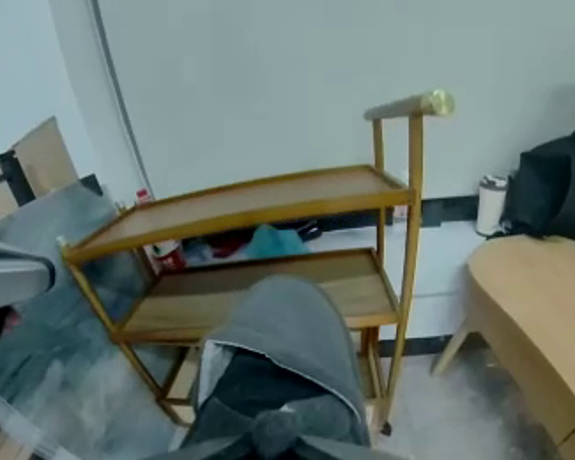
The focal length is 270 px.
nearer to lens (point column 209, row 314 / point column 473, row 179): point column 209, row 314
Euclidean point column 352, row 266–point column 101, row 289 (centimetres): 64.4
camera depth of point column 101, row 289 (centimetres): 57.3
depth to point column 61, row 306 (centimetres): 44.7
depth diff point column 469, row 234 - point column 352, row 266 (centimetres): 18.9
point column 471, row 420 distance from viewpoint (centimetres): 59.0
estimated 3D distance, point column 209, row 314 to point column 61, row 306 (centimetres): 34.0
